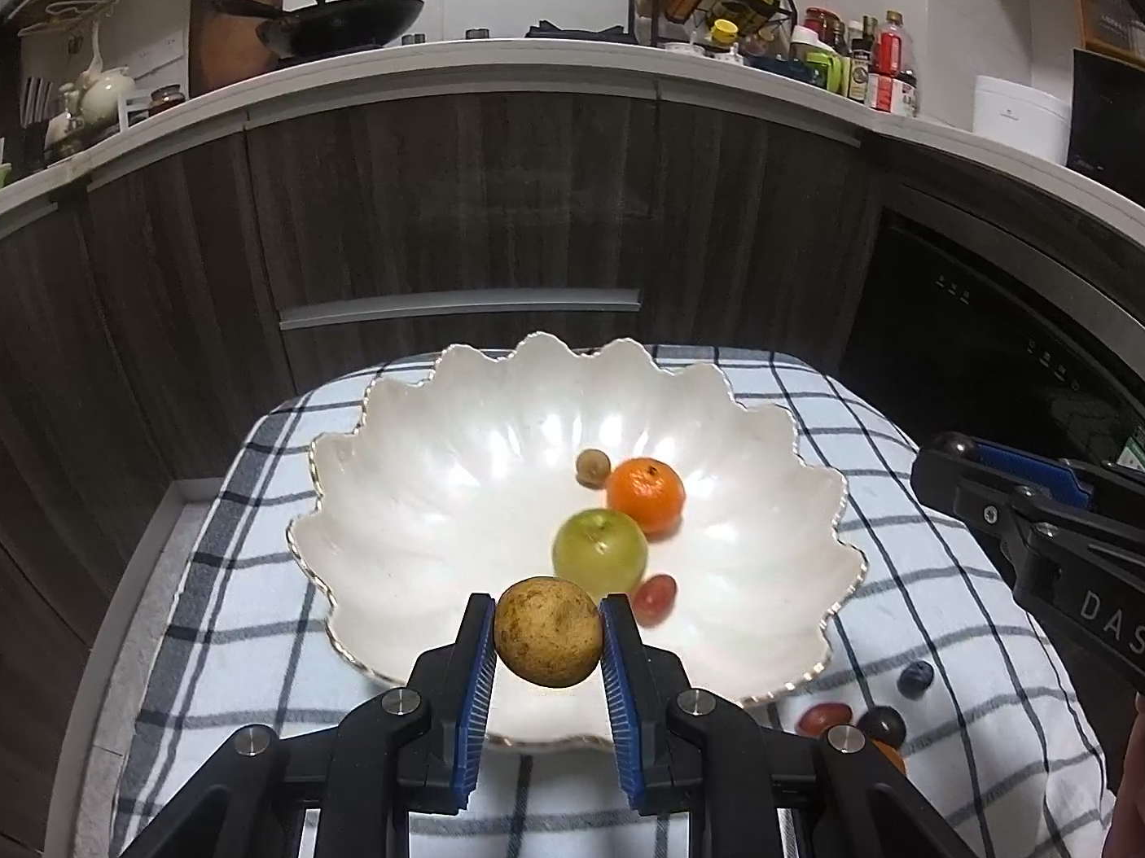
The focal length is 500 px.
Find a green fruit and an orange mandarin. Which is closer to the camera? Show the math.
Green fruit: pixel (600, 551), depth ≈ 22.6 cm
Orange mandarin: pixel (645, 496), depth ≈ 27.1 cm
Comparison: 22.6 < 27.1
Closer to the camera: green fruit
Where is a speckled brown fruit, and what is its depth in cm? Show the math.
Position in the image: (547, 632)
Edge pixels: (545, 687), (551, 577)
Apparent span = √((551 − 545)² + (687 − 577)²) = 110 px
Physical span ≈ 2.5 cm
Distance from the camera = focal length × physical span / apparent span = 500 × 2.5 / 110 = 11.4 cm
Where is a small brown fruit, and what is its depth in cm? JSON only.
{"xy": [594, 467], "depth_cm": 30.9}
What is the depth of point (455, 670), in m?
0.088
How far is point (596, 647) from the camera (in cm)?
10.8
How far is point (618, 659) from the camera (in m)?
0.094
